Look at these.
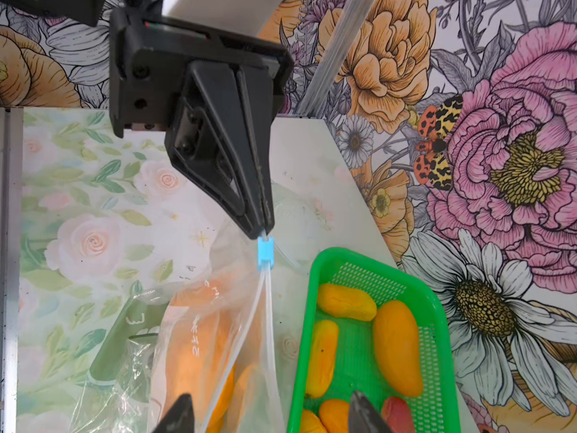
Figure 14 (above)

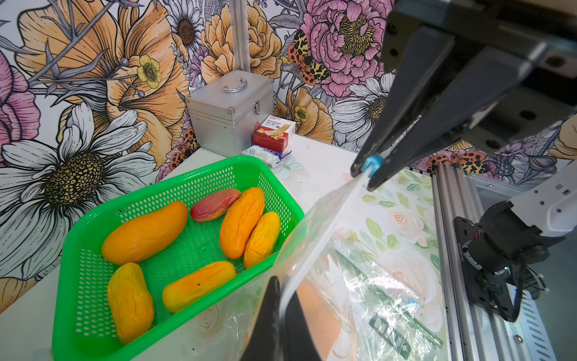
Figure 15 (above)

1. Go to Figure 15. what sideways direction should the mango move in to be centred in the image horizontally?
Right
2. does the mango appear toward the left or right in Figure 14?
Right
